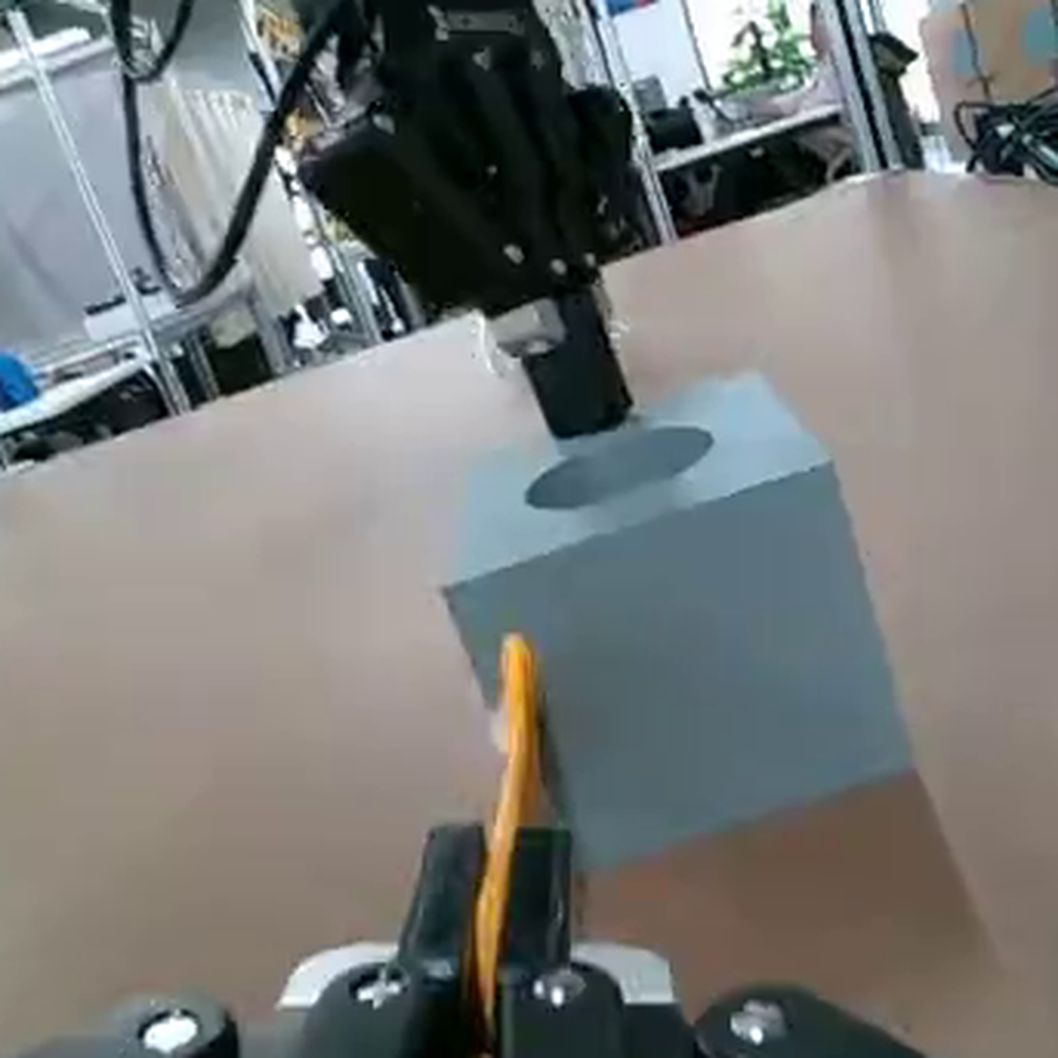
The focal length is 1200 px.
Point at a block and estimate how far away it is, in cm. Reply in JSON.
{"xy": [677, 566], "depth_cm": 25.8}
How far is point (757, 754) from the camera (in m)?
0.272
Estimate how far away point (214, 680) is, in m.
0.499
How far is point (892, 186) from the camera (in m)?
1.279
